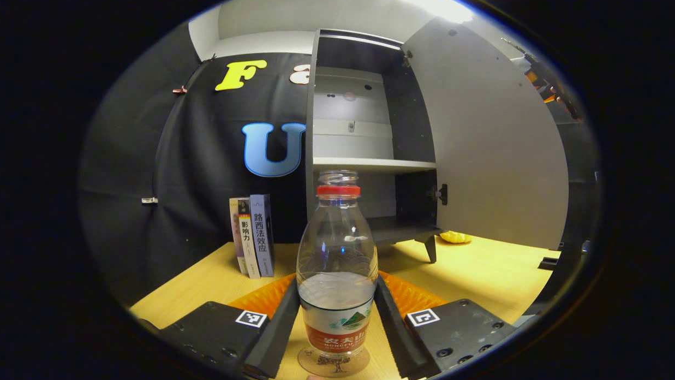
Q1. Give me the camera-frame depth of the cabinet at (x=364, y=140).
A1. I'd say 683 millimetres.

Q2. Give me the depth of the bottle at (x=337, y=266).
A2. I'd say 99 millimetres.

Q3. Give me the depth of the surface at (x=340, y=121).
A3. I'd say 659 millimetres.

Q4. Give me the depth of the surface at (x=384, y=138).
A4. I'd say 704 millimetres.

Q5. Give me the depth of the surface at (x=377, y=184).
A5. I'd say 663 millimetres.

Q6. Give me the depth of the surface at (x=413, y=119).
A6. I'd say 534 millimetres.

